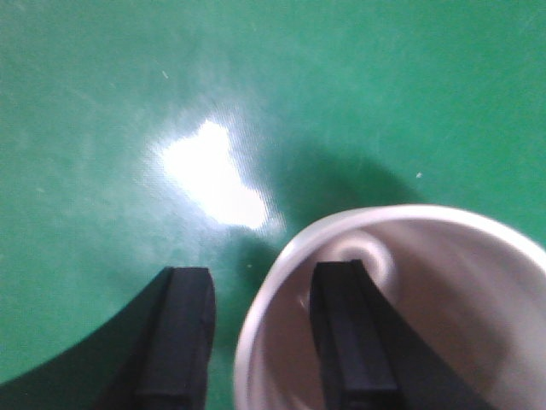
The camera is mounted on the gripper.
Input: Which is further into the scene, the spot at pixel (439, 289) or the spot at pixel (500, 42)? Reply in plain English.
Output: The spot at pixel (500, 42), I'd say.
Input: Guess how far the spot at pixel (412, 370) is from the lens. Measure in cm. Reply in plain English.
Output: The depth is 7.0 centimetres.
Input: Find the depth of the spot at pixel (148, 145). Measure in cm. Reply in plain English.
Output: The spot at pixel (148, 145) sits about 20.6 centimetres away.
